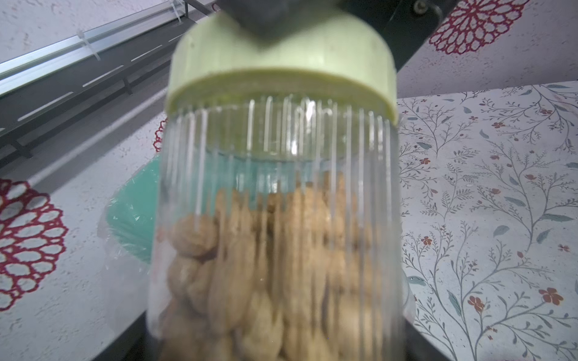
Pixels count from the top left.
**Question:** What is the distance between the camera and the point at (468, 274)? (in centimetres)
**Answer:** Approximately 30.5 cm

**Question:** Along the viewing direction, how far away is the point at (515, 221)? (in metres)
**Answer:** Approximately 0.334 m

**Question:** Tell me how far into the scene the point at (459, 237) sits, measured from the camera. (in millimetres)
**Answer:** Approximately 341 mm

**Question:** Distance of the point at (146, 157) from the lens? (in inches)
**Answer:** Approximately 16.7 in

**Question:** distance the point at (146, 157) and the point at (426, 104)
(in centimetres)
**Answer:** Approximately 72.0 cm

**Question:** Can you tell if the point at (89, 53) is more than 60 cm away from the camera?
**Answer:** No

